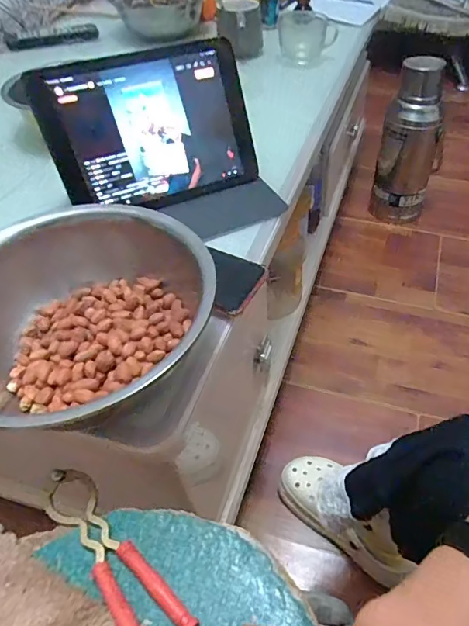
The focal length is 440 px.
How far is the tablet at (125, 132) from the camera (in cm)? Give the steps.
Edges: (48, 150), (246, 109)
Physical size ≈ 24.8 cm
Size in the image = sqrt((246 - 48)^2 + (150 - 109)^2) = 202 px
Distance from the camera = focal length * physical size / size in the image = 440 * 24.8 / 202 = 54.0 cm
